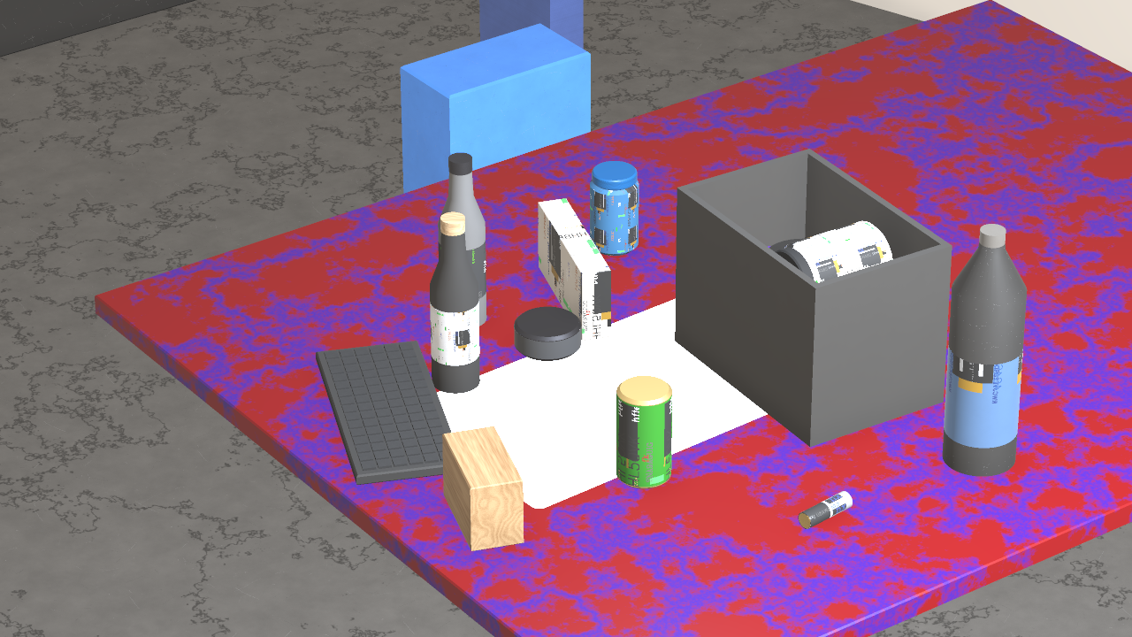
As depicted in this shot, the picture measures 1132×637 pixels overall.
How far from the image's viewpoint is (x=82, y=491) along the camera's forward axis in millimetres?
5945

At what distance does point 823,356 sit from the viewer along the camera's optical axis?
14.658ft

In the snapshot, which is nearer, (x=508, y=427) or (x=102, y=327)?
(x=508, y=427)

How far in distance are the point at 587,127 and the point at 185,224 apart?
1.016 m

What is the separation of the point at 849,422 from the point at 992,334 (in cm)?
25.6

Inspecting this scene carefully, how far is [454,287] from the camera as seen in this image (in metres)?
4.562

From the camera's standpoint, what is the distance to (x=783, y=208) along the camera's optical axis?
4731 millimetres

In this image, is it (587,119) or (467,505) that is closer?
(467,505)

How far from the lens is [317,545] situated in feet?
19.055

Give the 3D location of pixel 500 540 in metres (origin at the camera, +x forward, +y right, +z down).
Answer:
(4.327, -0.076, 0.256)

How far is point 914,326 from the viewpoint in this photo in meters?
4.528

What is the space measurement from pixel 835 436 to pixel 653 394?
0.272m

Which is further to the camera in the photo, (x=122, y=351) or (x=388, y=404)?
(x=122, y=351)

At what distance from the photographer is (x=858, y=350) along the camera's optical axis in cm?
449.5

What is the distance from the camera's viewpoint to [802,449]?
4.517 meters

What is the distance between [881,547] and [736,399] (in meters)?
0.366

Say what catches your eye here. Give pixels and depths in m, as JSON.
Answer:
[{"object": "bottle", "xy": [455, 312], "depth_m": 4.576}, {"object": "box", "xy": [574, 268], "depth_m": 4.730}]

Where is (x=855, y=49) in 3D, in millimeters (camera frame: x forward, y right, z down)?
(5478, 424, -393)
